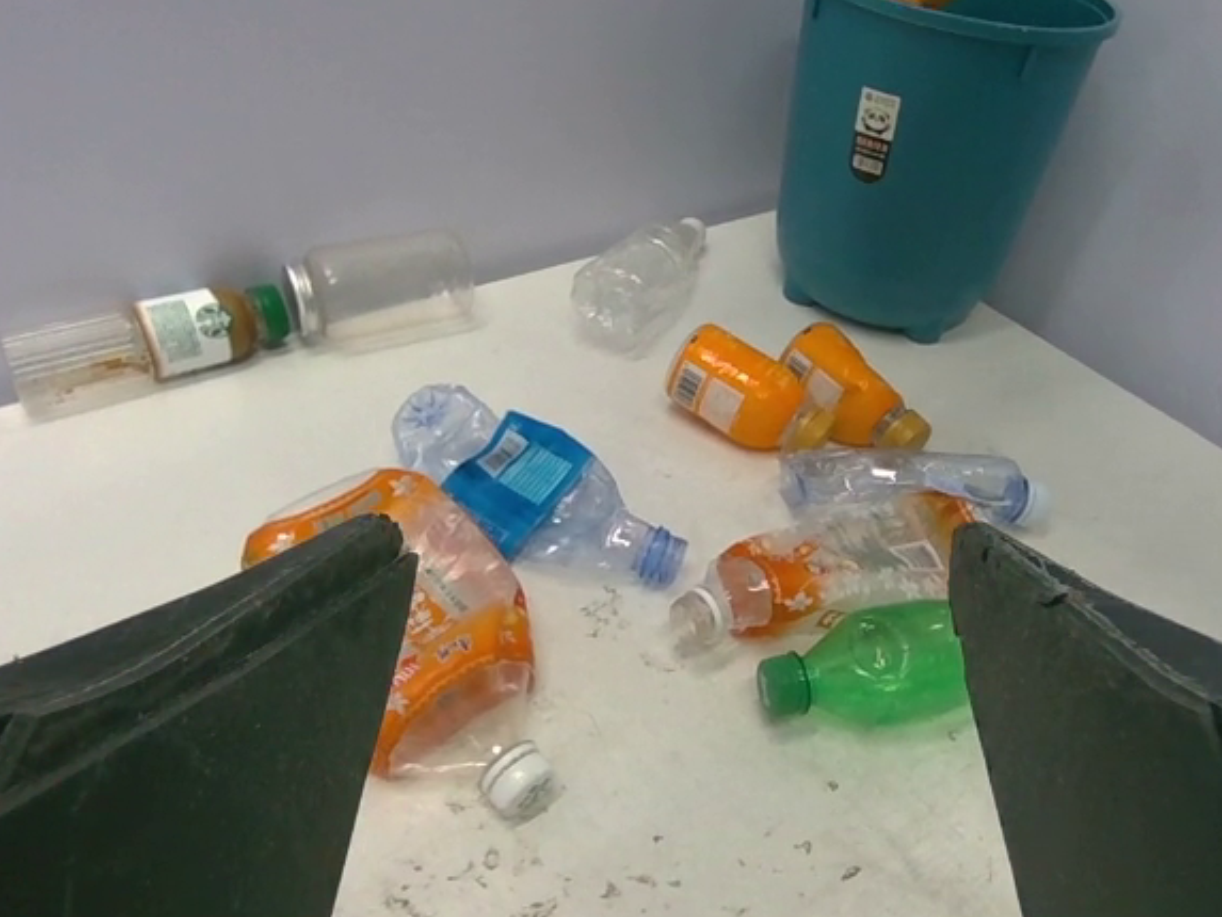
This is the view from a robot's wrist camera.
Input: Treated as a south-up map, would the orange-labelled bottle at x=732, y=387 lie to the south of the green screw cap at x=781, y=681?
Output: yes
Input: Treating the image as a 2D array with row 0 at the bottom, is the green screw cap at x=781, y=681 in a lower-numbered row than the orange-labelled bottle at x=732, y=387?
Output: yes
